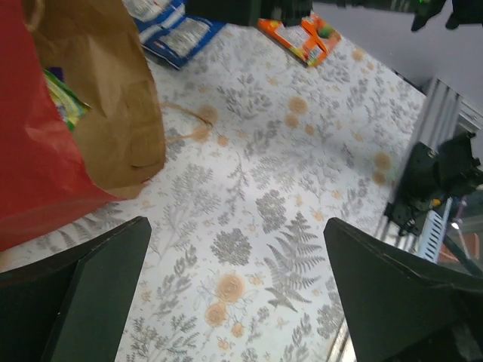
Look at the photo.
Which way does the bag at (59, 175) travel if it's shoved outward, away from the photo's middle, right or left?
left
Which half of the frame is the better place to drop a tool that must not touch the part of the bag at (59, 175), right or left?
right
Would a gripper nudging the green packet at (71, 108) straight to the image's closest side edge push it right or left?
left
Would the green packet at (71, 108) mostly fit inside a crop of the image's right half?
no
